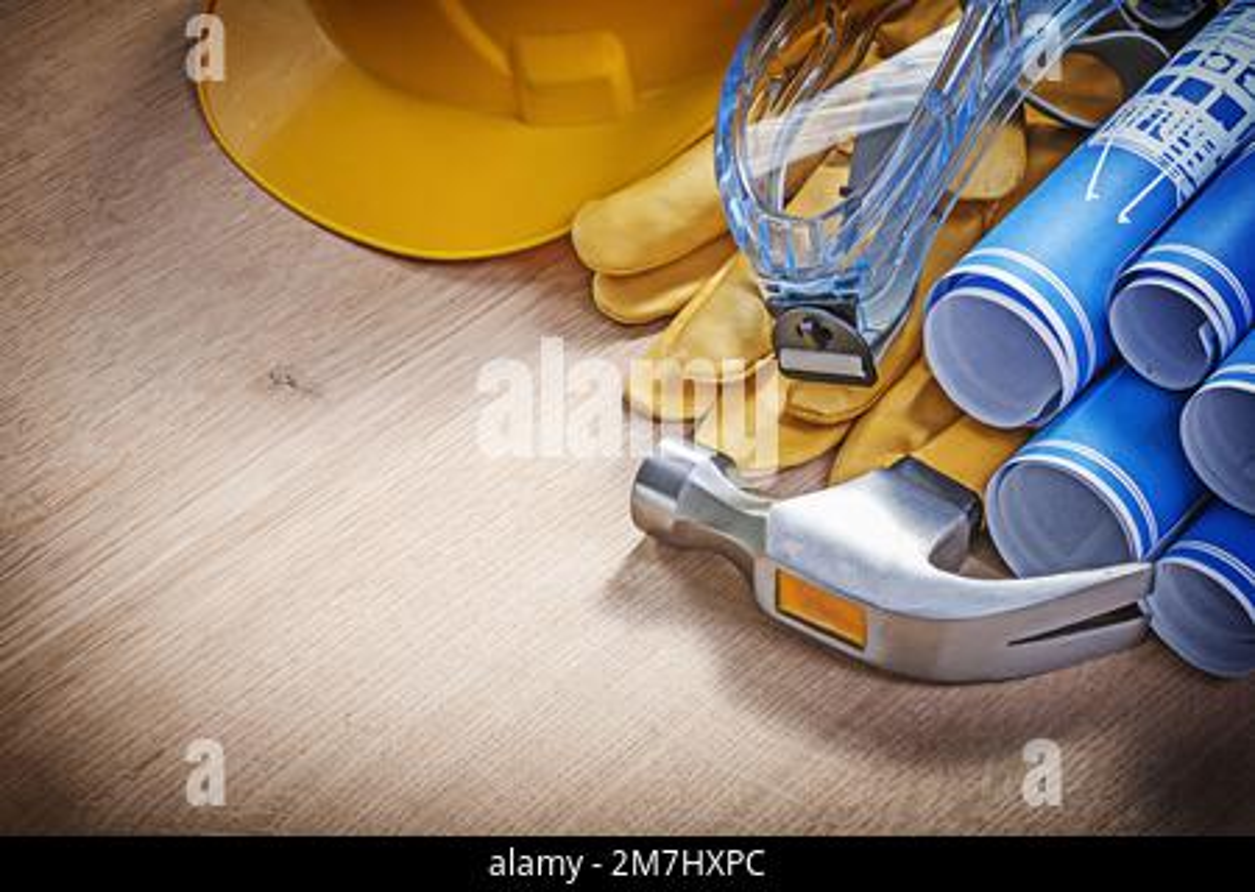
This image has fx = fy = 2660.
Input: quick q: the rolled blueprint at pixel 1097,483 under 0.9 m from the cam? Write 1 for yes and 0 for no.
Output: 1
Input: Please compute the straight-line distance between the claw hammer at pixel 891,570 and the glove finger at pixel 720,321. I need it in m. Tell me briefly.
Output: roughly 0.109 m
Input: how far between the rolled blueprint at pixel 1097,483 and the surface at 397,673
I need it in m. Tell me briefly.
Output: About 0.188 m.
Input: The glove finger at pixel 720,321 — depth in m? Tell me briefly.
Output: Looks like 0.744 m.
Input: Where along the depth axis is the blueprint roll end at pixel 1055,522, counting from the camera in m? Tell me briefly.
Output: Estimated at 0.697 m.
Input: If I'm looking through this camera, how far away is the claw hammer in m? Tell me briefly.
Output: The claw hammer sits about 0.667 m away.
